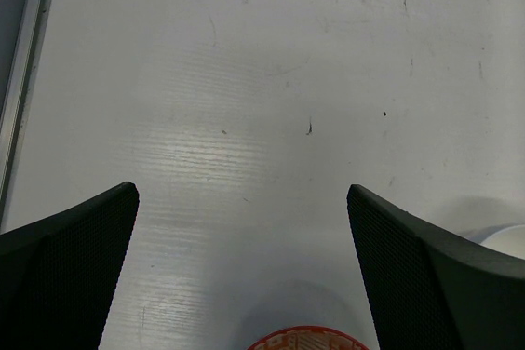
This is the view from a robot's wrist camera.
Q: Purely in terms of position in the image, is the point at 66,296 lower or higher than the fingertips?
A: Lower
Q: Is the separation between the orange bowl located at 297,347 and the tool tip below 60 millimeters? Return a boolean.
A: False
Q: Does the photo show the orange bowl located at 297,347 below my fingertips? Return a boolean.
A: True
